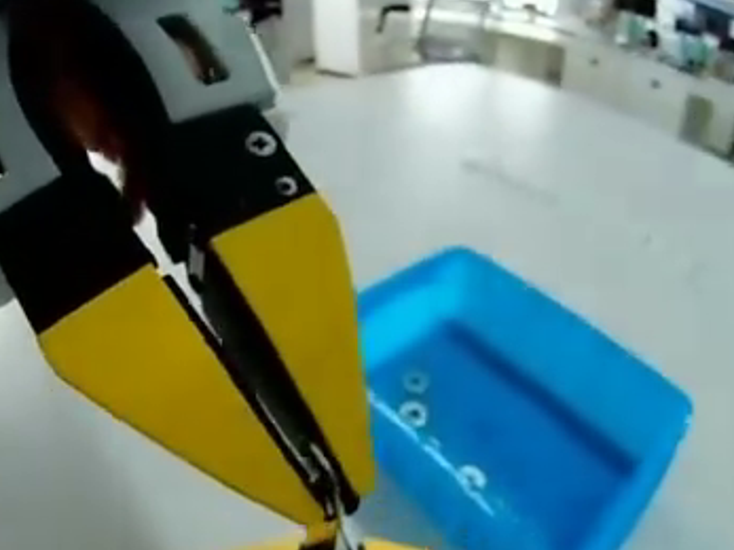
<question>Distance of the surface at column 138, row 17 from the lens, in inches?</question>
<answer>I'd say 2.9 in.</answer>
<question>Need depth of the surface at column 345, row 356 from the camera. Measure in inches.</question>
<answer>It's about 2.9 in away.</answer>
<question>At what distance from the camera does the surface at column 608, row 328 appear, in inches?</question>
<answer>Close to 11.6 in.</answer>
<question>How far is the surface at column 561, row 534 from where the picture was taken, in inches?</question>
<answer>Close to 6.9 in.</answer>
<question>Need depth of the surface at column 551, row 345 from the camera. Measure in inches.</question>
<answer>The camera is 9.4 in from the surface at column 551, row 345.</answer>
<question>What's the range from the camera to the surface at column 314, row 312, in inches?</question>
<answer>It's roughly 2.9 in from the lens.</answer>
